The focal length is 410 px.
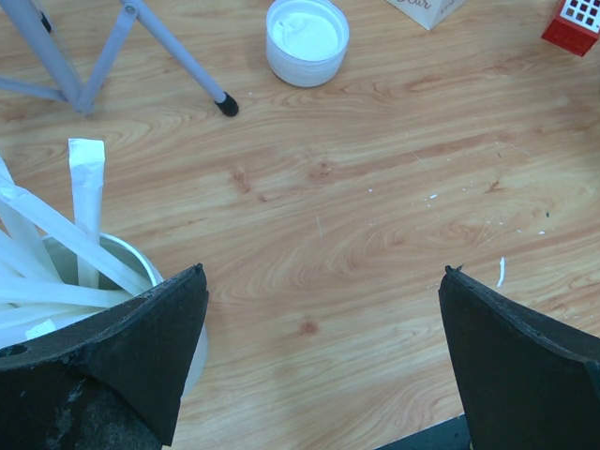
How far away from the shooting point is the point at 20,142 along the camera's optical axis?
1.458 feet

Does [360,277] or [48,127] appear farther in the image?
[48,127]

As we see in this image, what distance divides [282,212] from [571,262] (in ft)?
1.03

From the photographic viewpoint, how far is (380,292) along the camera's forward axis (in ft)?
1.30

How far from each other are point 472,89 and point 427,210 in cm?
19.0

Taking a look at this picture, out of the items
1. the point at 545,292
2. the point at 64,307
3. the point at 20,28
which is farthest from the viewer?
the point at 545,292

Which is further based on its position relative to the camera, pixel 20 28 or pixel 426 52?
pixel 426 52

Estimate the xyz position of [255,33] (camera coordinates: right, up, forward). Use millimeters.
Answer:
(-56, 244, 521)

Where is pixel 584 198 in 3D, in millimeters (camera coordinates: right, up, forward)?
(331, 31, 447)

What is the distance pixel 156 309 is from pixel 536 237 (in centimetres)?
43.5

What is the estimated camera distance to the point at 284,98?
0.48m

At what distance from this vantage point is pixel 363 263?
406 millimetres

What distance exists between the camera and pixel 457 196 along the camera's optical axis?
441 millimetres

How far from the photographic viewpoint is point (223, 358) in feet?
1.20

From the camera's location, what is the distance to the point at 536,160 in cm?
46.4

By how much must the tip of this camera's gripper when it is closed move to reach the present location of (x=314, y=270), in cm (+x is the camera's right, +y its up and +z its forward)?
(0.6, -2.6, 25.3)

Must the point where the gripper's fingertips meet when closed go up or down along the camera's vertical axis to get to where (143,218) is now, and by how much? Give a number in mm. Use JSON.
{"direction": "up", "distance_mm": 25}

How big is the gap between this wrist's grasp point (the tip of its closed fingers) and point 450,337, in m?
0.05

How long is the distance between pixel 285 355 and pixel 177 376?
10.21 inches

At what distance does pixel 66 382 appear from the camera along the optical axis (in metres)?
0.07

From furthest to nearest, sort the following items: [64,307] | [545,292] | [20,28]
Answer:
[545,292]
[20,28]
[64,307]

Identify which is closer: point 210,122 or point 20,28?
point 20,28

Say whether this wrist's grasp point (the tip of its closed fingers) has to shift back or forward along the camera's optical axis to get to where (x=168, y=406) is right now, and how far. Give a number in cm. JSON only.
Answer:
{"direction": "back", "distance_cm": 3.4}

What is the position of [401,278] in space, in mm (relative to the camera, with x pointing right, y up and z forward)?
(103, -54, 401)

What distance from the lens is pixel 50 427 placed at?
0.218ft

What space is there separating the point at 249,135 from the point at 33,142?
0.23m

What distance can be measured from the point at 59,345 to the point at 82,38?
1.752 feet
